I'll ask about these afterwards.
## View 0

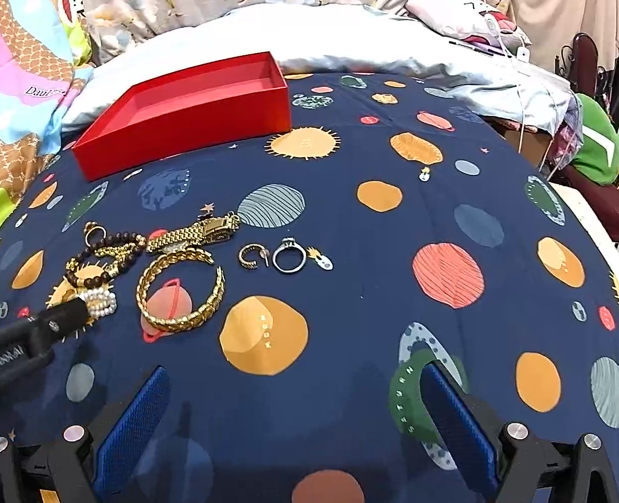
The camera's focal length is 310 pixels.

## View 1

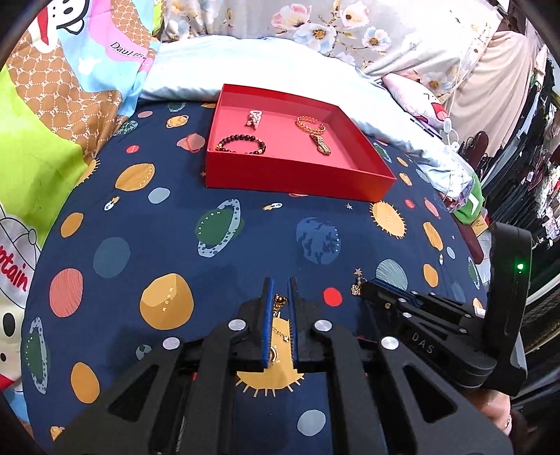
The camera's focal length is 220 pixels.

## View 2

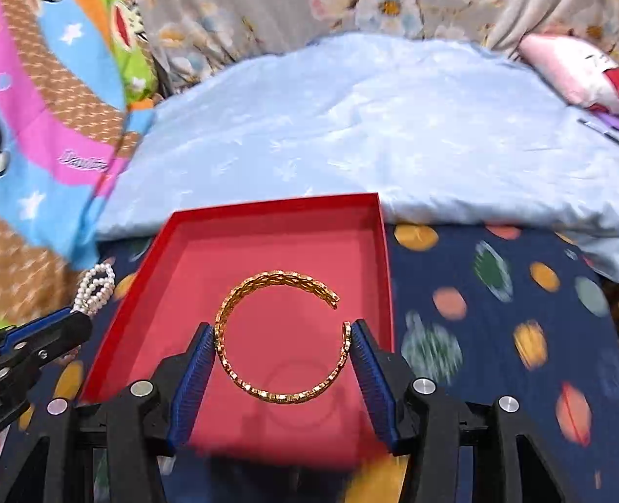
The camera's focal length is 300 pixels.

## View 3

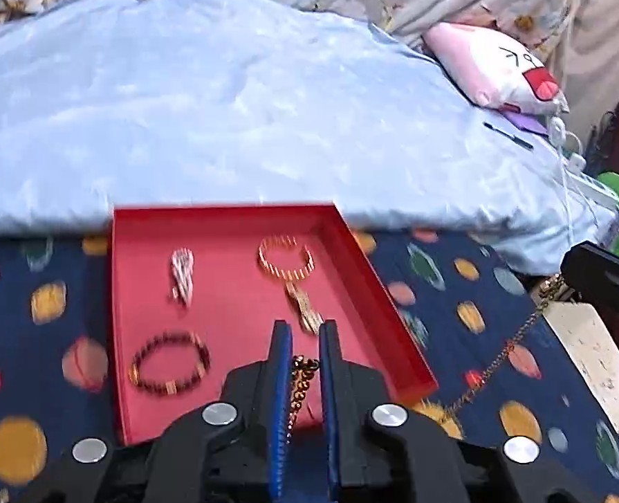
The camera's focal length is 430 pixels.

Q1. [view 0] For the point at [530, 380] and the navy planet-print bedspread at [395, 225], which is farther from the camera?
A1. The navy planet-print bedspread at [395, 225]

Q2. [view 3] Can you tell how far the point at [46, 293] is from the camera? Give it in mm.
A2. Roughly 344 millimetres

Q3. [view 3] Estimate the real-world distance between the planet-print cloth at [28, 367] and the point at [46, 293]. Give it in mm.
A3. Roughly 81 millimetres

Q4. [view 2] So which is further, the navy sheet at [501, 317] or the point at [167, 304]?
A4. The point at [167, 304]

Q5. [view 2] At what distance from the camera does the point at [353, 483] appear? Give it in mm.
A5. Roughly 160 millimetres

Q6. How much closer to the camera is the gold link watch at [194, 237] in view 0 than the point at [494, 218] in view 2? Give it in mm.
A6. 92 millimetres

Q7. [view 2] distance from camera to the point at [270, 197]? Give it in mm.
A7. Roughly 345 millimetres

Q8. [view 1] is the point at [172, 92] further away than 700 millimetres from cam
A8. No

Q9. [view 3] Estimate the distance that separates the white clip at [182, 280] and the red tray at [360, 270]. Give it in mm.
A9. Roughly 175 millimetres

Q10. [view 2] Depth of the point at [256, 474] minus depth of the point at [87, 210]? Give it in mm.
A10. Roughly -208 millimetres

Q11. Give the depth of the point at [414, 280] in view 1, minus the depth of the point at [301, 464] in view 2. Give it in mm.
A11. 52 millimetres

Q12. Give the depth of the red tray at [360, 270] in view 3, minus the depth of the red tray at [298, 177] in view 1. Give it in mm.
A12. 193 millimetres

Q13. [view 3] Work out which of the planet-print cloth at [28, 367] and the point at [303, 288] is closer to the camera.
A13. The planet-print cloth at [28, 367]

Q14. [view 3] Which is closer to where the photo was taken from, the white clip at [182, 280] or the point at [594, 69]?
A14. The white clip at [182, 280]

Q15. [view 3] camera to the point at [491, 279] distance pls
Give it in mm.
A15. Roughly 534 millimetres

